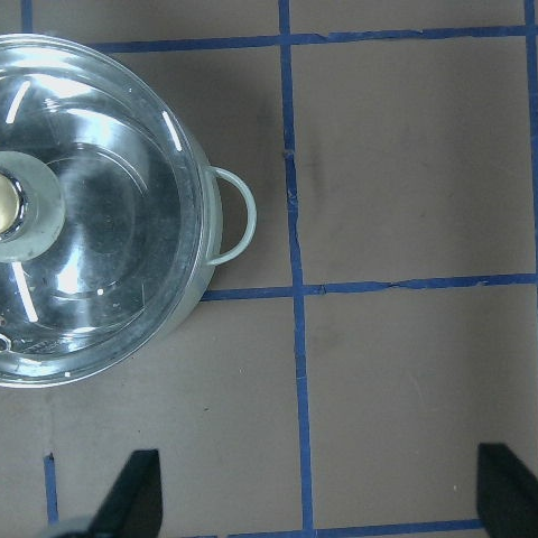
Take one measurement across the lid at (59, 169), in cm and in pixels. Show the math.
Physical span ≈ 23.6 cm
Edge pixels: (59, 39), (59, 381)
Span in the image = 381 - 39 = 342 px
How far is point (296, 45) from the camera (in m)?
0.49
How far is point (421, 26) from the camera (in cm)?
49.5
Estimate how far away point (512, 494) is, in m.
0.12
